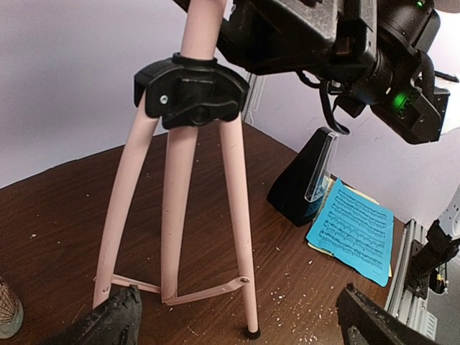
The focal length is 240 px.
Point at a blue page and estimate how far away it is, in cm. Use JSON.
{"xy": [352, 228], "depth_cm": 53.0}
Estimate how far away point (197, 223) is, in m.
0.44
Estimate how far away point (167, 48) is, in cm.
53.3
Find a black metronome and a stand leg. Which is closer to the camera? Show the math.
Black metronome: at (296, 194), depth ≈ 48.2 cm
Stand leg: at (111, 237), depth ≈ 14.7 cm
Depths: 14.7 < 48.2
Closer: stand leg
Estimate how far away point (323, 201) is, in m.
0.58
